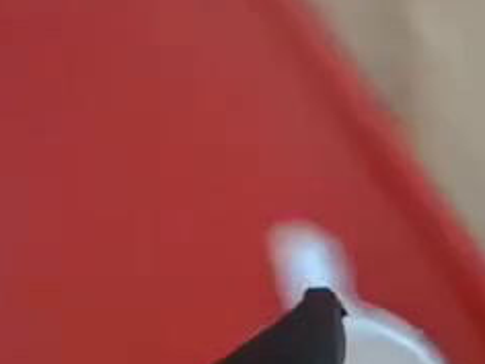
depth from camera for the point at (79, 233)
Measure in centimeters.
36.1
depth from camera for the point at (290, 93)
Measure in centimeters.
34.6
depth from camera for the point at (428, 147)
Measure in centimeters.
32.6
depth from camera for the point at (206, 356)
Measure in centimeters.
33.8
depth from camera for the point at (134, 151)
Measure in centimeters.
36.1
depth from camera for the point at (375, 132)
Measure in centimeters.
33.3
